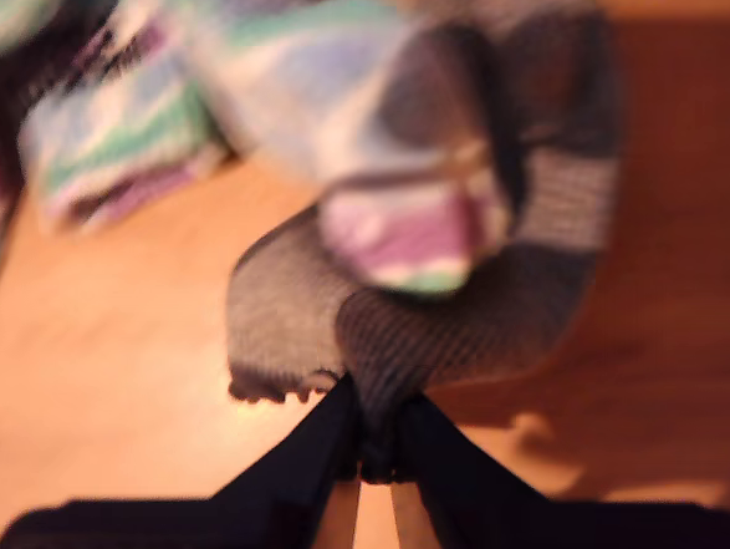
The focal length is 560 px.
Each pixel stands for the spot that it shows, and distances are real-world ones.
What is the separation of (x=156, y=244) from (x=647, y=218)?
0.530 feet

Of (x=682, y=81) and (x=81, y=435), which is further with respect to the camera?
(x=81, y=435)

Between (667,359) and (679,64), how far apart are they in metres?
0.090

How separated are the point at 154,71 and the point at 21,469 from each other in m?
0.152

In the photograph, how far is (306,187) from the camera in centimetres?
18.8

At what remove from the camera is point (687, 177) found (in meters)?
0.172

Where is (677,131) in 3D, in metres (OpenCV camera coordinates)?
(0.095, -0.044, 0.172)

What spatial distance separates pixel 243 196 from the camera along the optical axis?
0.191 metres

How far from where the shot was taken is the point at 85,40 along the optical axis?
0.179 meters

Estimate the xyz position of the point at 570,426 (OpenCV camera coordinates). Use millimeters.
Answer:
(66, 48, 181)

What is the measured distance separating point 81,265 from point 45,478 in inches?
3.14

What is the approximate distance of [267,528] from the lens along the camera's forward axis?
0.054m

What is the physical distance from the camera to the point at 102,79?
0.181 meters

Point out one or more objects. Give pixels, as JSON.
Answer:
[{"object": "grey sock", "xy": [481, 304]}]

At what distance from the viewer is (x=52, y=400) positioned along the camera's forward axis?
0.205 m

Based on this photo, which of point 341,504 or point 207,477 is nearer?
point 341,504

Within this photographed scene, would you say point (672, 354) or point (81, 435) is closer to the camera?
point (672, 354)

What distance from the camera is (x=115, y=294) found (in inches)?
7.86
